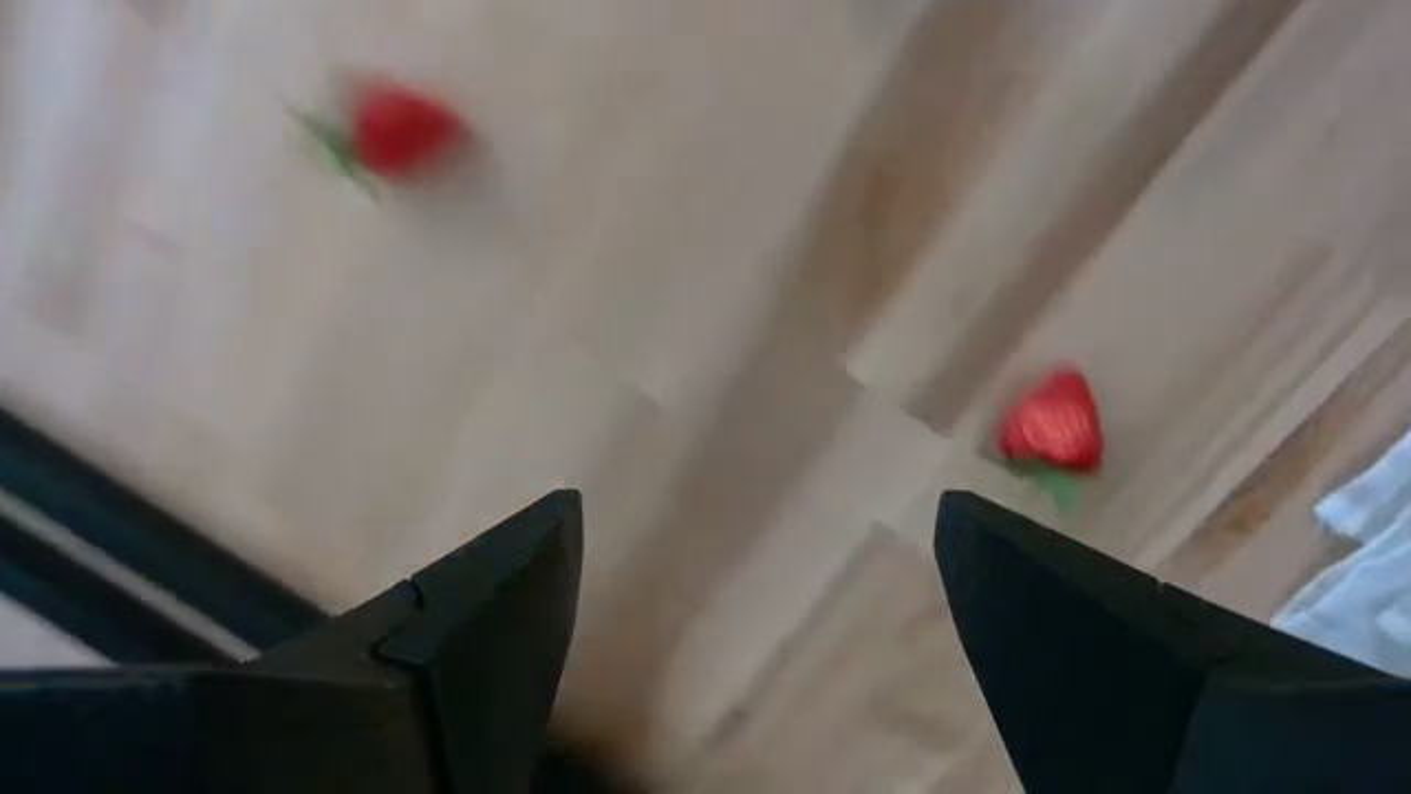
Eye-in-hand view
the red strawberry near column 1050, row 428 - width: 28 millimetres
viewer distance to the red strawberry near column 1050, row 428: 221 millimetres
